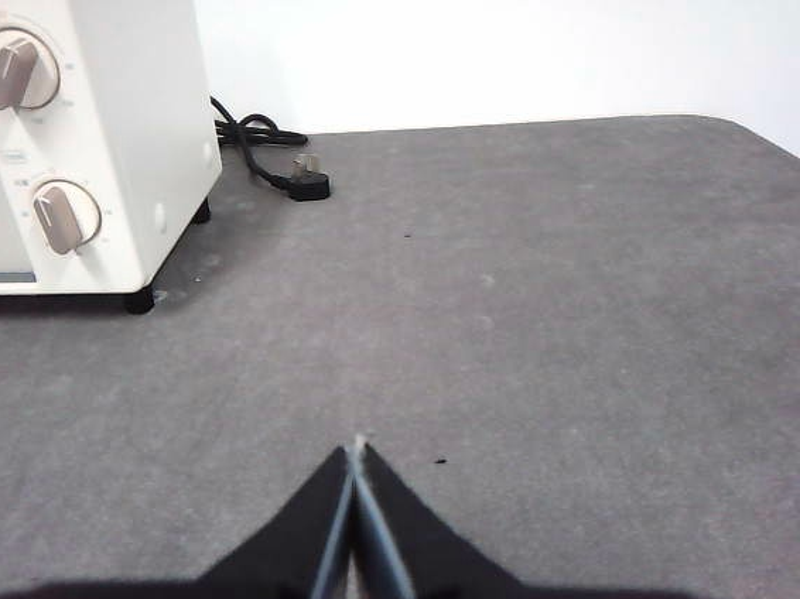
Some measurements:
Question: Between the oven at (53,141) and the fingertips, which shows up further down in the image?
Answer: the fingertips

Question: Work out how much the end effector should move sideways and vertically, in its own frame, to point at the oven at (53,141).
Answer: 0.155 m left and 0.047 m up

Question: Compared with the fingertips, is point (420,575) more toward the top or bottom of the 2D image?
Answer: bottom

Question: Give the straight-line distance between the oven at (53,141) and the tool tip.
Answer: 0.276 m

